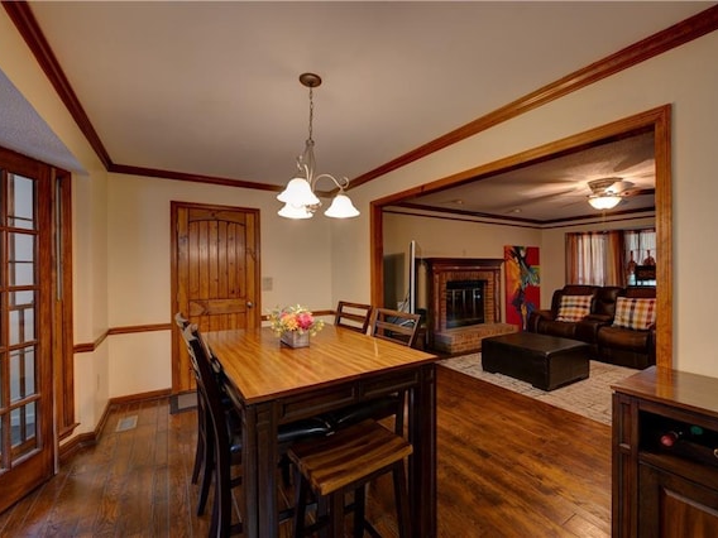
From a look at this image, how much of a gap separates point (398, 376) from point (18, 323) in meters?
2.32

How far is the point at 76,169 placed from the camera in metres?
2.53

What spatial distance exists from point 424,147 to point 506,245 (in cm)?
460

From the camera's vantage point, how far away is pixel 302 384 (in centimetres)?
135

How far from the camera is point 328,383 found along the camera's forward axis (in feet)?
4.58

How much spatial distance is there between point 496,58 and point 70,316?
328cm

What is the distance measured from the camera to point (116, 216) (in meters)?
3.42

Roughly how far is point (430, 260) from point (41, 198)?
4466 mm

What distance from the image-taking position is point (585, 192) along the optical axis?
4.43 meters

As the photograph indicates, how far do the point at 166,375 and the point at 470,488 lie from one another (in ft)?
10.3

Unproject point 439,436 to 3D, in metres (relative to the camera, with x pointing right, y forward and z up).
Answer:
(0.65, 2.68, -1.34)

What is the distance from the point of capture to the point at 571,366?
3691 mm

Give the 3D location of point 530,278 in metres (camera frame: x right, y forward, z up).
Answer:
(3.63, 7.00, -0.20)

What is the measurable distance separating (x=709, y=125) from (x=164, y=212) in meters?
4.18

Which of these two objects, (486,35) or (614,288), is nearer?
(486,35)

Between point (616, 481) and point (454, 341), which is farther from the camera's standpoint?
point (454, 341)

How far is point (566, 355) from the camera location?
3.63 m

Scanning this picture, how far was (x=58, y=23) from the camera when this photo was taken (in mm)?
1484

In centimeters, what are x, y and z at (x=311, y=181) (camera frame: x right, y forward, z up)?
(-29, 213, 55)

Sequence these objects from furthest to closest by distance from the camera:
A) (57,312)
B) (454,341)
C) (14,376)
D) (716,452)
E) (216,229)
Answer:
(454,341) > (216,229) > (57,312) > (14,376) > (716,452)

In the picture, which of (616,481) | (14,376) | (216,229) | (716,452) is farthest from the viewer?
(216,229)

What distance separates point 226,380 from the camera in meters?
1.57
